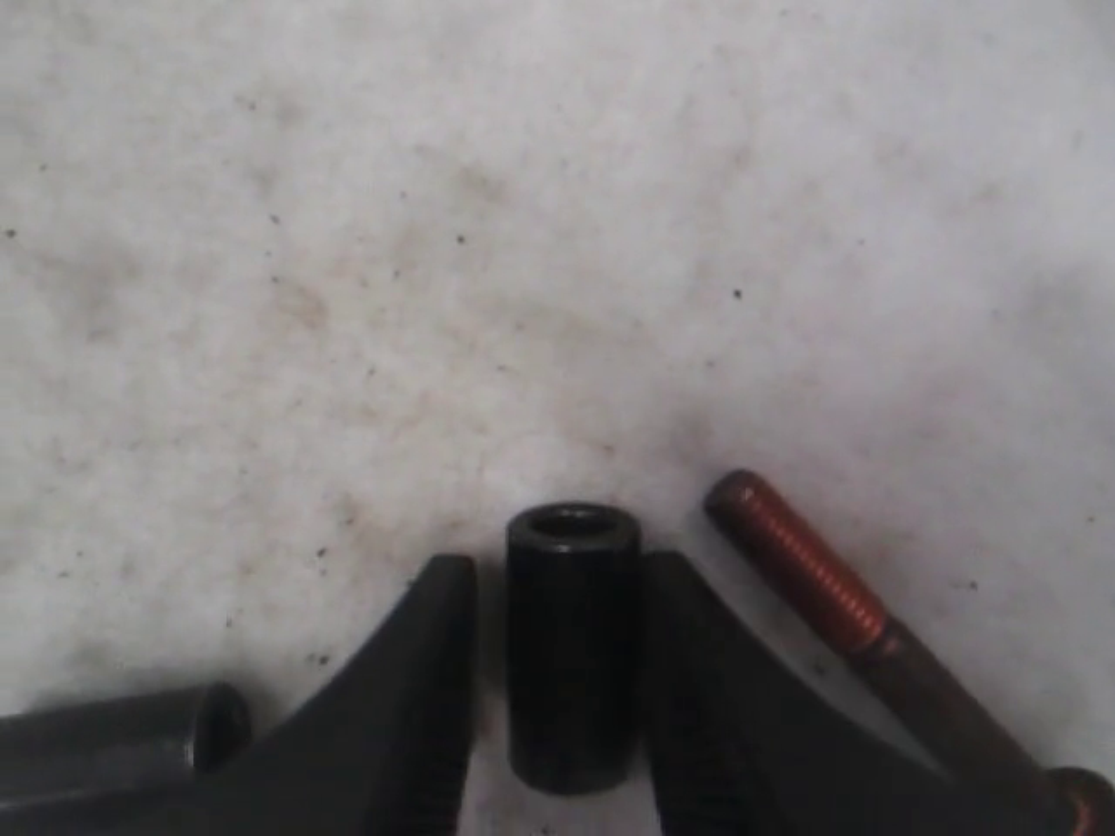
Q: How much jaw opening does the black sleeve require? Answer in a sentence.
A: Width-wise, the black sleeve comes in at 17 millimetres.
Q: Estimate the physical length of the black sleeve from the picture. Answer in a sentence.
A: Tip to tip, the black sleeve measures about 37 millimetres.
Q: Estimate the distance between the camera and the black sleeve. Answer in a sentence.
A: The depth of the black sleeve is 106 millimetres.
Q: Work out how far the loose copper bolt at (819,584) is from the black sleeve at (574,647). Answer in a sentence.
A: The actual distance between the loose copper bolt and the black sleeve is close to 34 millimetres.
